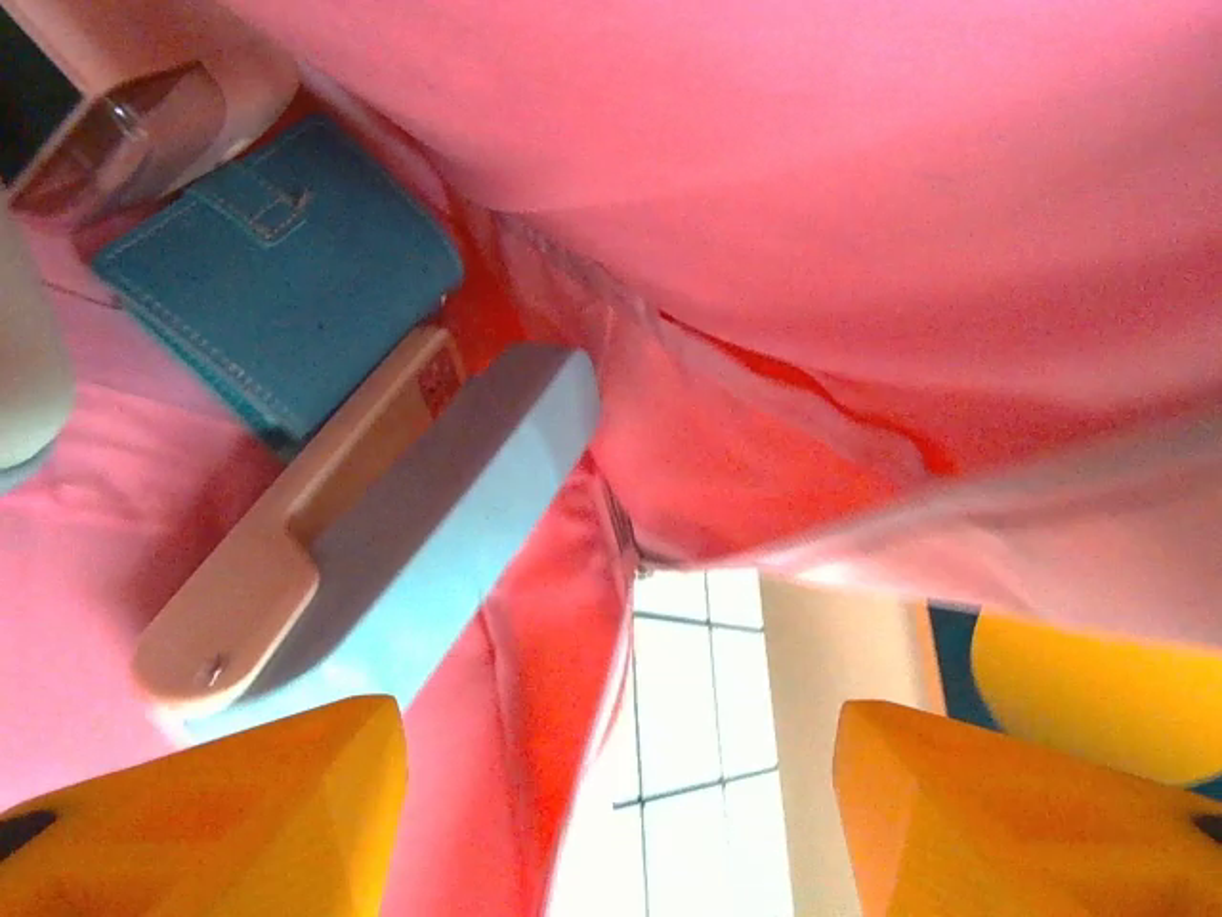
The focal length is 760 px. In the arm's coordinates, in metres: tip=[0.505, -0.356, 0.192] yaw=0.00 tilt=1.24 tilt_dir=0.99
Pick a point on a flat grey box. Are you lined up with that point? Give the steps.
Flat grey box: at (428, 526)
Going straight down, the gripper lands at: (68, 772)
Offset right in the image ≈ 0.041 m
Offset up in the image ≈ 0.058 m
Image right, in the arm's axes = (cos(yaw), sin(yaw)) = (cos(0.00), sin(0.00)) = (1.000, 0.000)
Image up, in the arm's axes = (-sin(yaw), cos(yaw)) = (0.000, 1.000)
Move = offset right × image right + offset up × image up = 0.041 × (1.000, 0.000) + 0.058 × (0.000, 1.000) = (0.041, 0.058) m
New position = tip + move = (0.505, -0.356) + (0.041, 0.058) = (0.546, -0.298) m
Distance to move = √(0.041² + 0.058²) = 0.071 m
Lined up (within 0.02 m)? 0.071 ≥ 0.02, so no
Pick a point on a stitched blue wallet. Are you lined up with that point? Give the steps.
Stitched blue wallet: at (289, 270)
Going straight down, the gripper lands at: (68, 772)
Offset right in the image ≈ 0.010 m
Offset up in the image ≈ 0.134 m
Image right, in the arm's axes = (cos(yaw), sin(yaw)) = (cos(0.00), sin(0.00)) = (1.000, 0.000)
Image up, in the arm's axes = (-sin(yaw), cos(yaw)) = (0.000, 1.000)
Move = offset right × image right + offset up × image up = 0.010 × (1.000, 0.000) + 0.134 × (0.000, 1.000) = (0.010, 0.134) m
New position = tip + move = (0.505, -0.356) + (0.010, 0.134) = (0.515, -0.222) m
Distance to move = √(0.010² + 0.134²) = 0.134 m
Lined up (within 0.02 m)? 0.134 ≥ 0.02, so no
